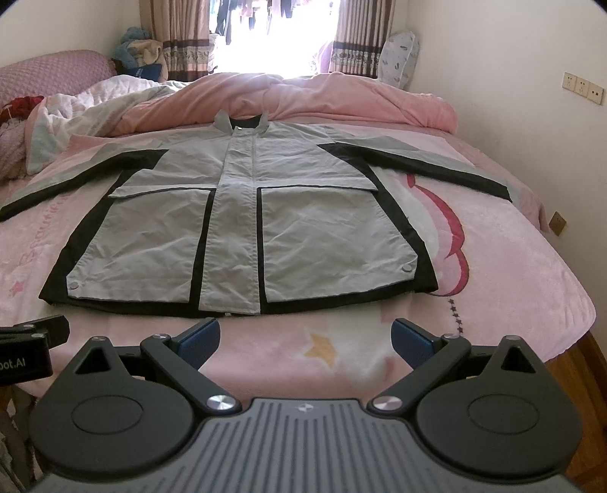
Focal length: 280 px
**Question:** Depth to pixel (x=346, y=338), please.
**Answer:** The camera is 10.6 in from pixel (x=346, y=338).

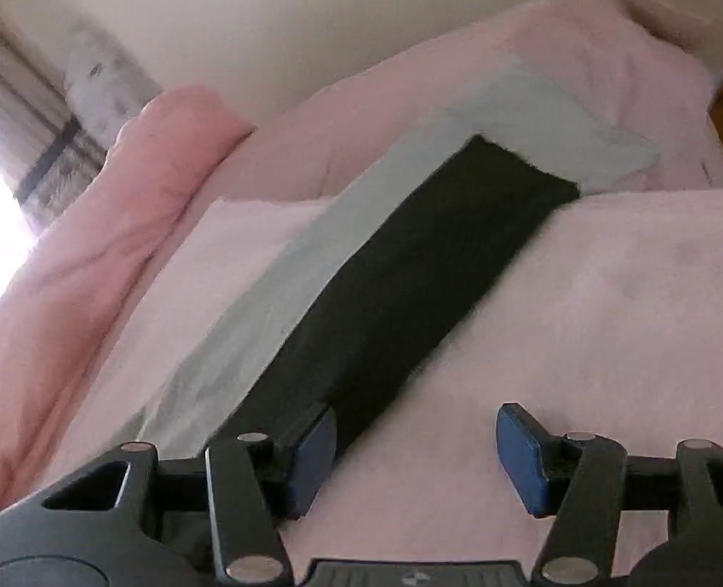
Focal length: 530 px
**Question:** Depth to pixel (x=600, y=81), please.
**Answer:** The camera is 10.6 in from pixel (x=600, y=81).

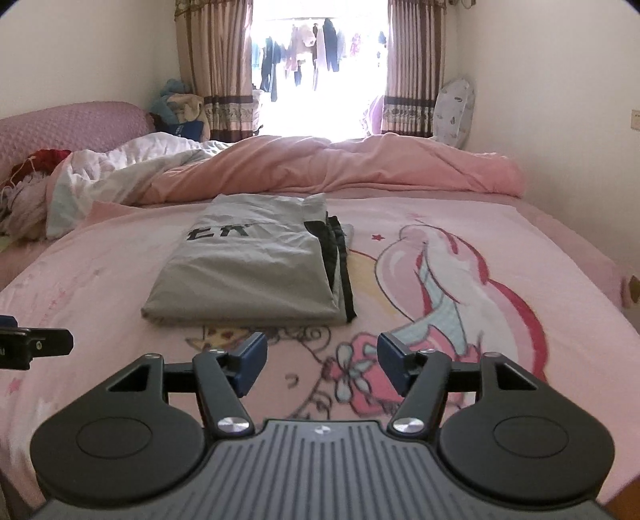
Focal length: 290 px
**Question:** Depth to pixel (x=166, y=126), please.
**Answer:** The camera is 83.0 in from pixel (x=166, y=126).

